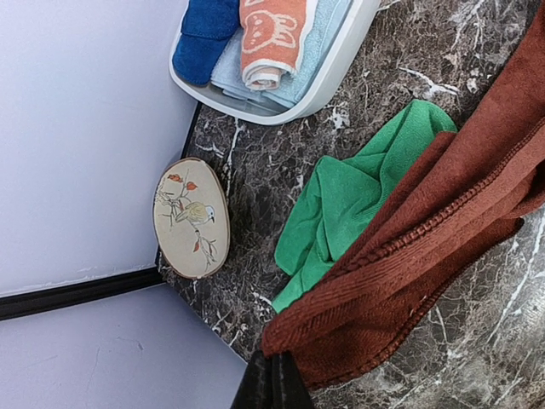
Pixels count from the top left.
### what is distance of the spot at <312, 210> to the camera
Roughly 34.0cm

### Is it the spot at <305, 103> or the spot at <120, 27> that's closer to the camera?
The spot at <305, 103>

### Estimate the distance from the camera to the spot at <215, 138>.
Roughly 45.0cm

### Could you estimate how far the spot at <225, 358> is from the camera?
Roughly 49.0cm

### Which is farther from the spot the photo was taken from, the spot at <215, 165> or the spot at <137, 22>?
The spot at <215, 165>

